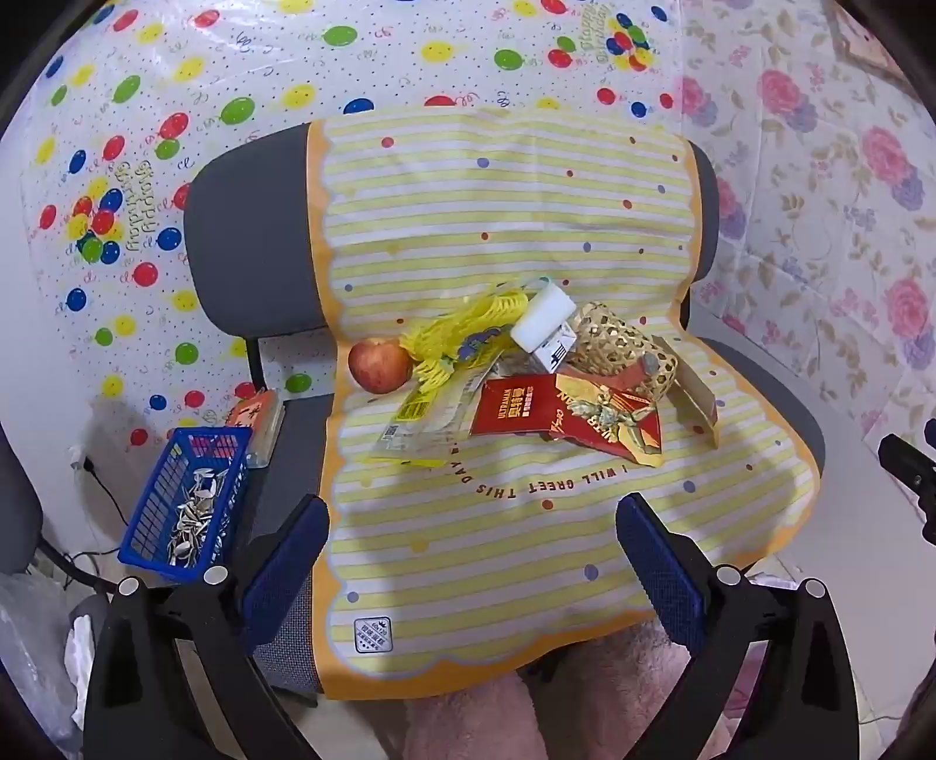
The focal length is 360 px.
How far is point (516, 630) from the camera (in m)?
0.224
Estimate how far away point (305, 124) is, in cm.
32.6
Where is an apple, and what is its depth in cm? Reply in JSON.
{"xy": [379, 365], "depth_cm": 41.7}
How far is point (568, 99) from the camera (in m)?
0.469
